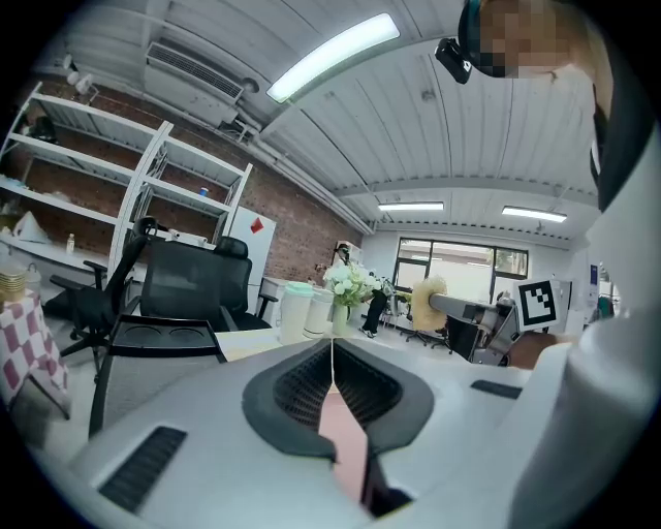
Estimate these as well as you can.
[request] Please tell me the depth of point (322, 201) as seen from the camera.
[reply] 3.19 m.
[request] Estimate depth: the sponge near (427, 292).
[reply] 0.24 m.
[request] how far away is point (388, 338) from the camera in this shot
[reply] 2.89 m.
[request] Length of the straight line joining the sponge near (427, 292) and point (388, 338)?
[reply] 3.21 m.
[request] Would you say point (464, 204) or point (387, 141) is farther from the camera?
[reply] Point (464, 204).
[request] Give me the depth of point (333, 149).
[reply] 2.09 m.
